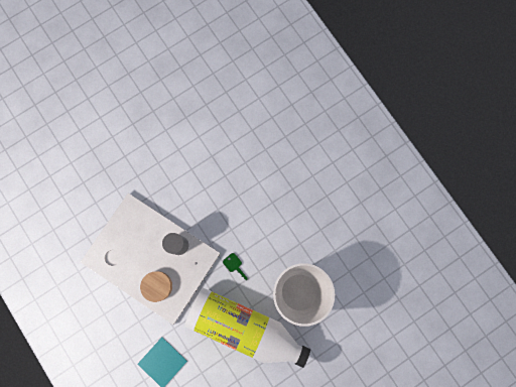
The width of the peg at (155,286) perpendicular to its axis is 4.7 centimeters.
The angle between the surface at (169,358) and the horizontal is 0°.
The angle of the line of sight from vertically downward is 9°.
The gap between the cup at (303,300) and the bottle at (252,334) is 1.8 centimeters.
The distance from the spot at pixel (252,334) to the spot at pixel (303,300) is 11.0 centimeters.
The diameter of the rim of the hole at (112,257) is 2.6 centimeters.
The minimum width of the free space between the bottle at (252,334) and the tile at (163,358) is 4.7 centimeters.
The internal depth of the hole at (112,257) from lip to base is 0.7 centimeters.
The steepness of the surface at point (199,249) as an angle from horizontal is 0°.
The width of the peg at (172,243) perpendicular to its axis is 3.1 centimeters.
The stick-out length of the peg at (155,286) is 1.9 centimeters.
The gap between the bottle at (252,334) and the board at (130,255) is 0.9 centimeters.
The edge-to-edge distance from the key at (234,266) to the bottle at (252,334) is 4.1 centimeters.
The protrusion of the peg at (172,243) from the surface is 6.0 centimeters.
